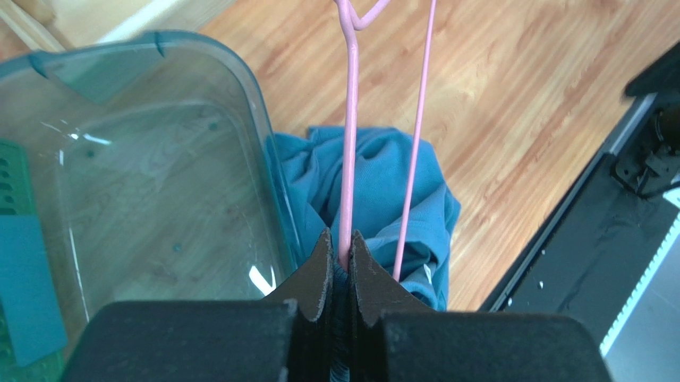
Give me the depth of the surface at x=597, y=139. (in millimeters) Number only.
433
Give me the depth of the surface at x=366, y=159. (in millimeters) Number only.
334
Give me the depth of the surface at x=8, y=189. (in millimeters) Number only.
319
